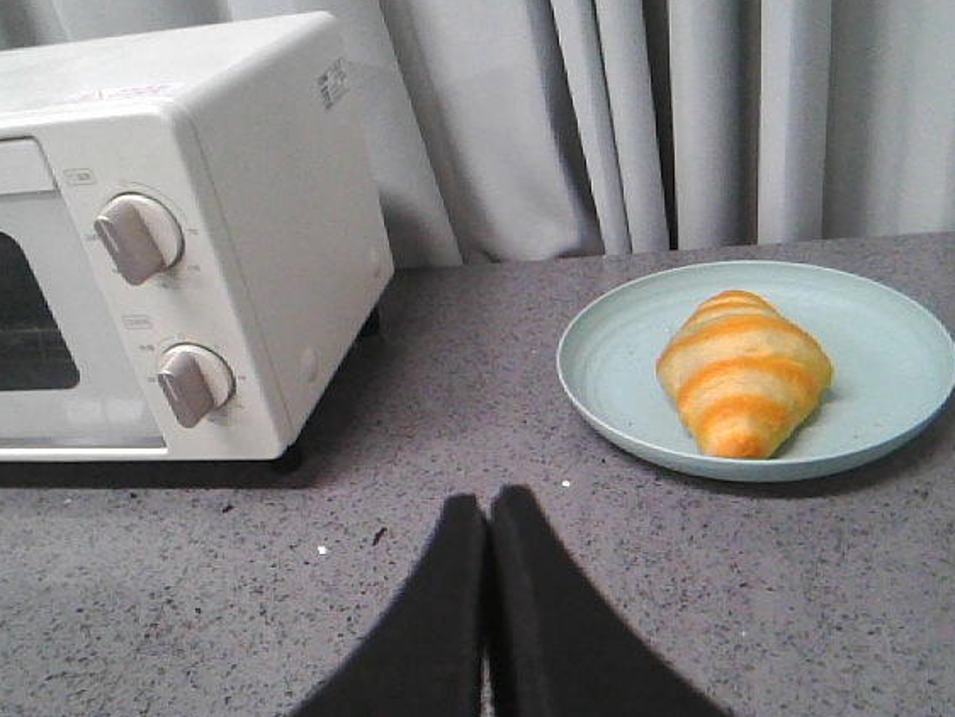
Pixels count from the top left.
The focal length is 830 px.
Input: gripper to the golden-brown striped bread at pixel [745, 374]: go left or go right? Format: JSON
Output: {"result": "right"}
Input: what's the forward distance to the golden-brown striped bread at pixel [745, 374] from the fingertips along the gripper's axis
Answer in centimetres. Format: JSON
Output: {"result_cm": 26.2}
